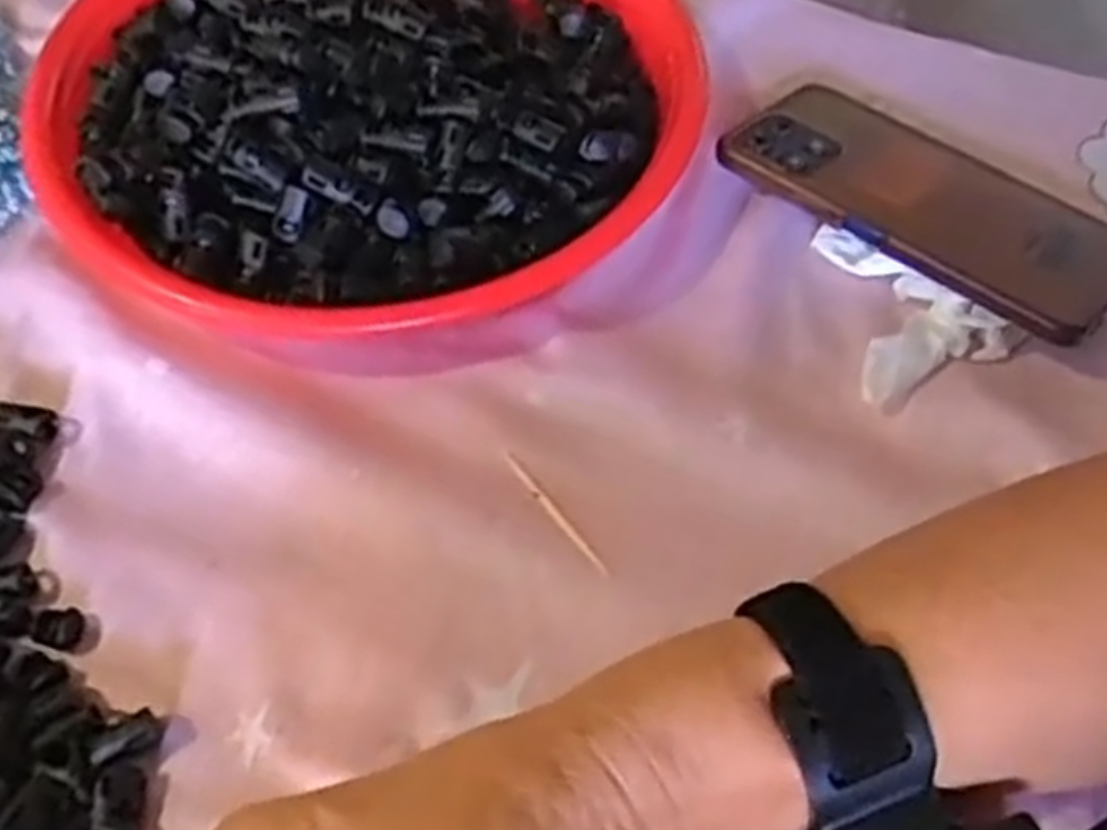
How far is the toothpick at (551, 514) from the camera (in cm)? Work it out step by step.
Edges: (504, 455), (609, 575)
Real size ≈ 5.3 cm
Size in the image = sqrt((609 - 504)^2 + (575 - 455)^2) = 159 px
Focal length ≈ 1180 px
Distance from the camera = focal length * real size / size in the image = 1180 * 5.3 / 159 = 39.3 cm
